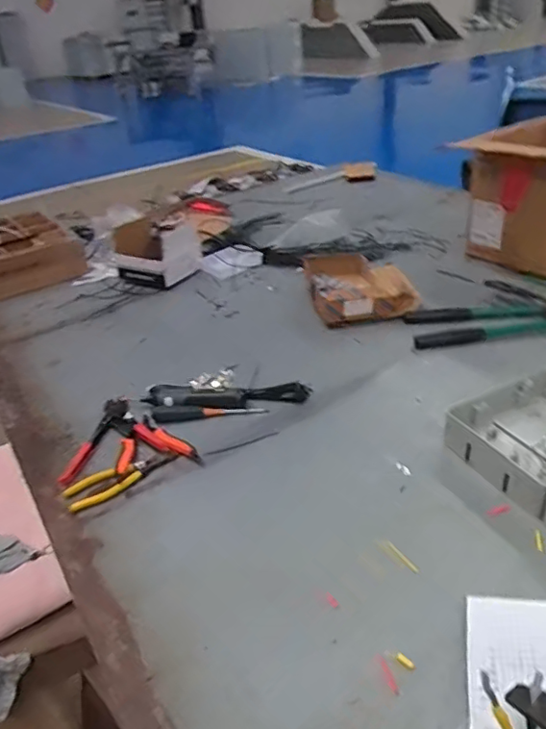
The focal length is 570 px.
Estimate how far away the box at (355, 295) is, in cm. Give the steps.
Edge pixels: (309, 293), (419, 294)
True size across the line of sight ≈ 23.7 cm
Size in pixels = sqrt((419 - 309)^2 + (294 - 293)^2) = 110 px
Distance = focal length * true size / size in pixels = 570 * 23.7 / 110 = 122.8 cm
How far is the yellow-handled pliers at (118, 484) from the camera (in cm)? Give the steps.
Edge pixels: (67, 505), (177, 456)
True size across the line of sight ≈ 17.3 cm
Size in pixels = sqrt((177 - 67)^2 + (505 - 456)^2) = 120 px
Distance = focal length * true size / size in pixels = 570 * 17.3 / 120 = 82.2 cm
